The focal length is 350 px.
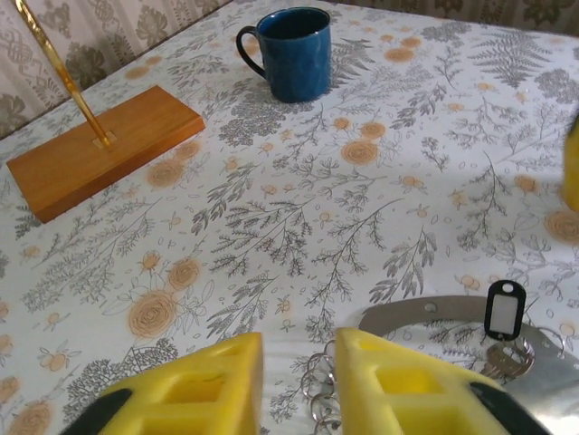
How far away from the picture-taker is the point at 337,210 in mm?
338

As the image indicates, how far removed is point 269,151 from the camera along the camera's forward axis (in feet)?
1.33

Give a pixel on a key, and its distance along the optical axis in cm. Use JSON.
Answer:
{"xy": [507, 358], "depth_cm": 23.7}

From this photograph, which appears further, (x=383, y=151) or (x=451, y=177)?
(x=383, y=151)

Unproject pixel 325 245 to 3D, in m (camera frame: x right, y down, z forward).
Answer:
(0.029, 0.024, 0.315)

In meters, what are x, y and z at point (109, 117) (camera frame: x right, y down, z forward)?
(-0.240, -0.132, 0.458)

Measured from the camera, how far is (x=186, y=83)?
0.52 metres

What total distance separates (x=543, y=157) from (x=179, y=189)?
0.38 m

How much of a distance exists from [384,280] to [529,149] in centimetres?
22.1

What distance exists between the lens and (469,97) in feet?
1.40

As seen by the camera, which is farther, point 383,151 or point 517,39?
point 517,39

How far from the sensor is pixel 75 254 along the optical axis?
34.2 cm

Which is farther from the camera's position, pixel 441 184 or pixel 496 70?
pixel 496 70

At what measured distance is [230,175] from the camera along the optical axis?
38.7cm

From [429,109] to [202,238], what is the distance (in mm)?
303

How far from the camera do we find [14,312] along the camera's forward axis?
1.012ft

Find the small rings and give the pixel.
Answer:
(317, 396)

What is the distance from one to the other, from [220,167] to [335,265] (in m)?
0.18

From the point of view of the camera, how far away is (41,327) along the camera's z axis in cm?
29.6
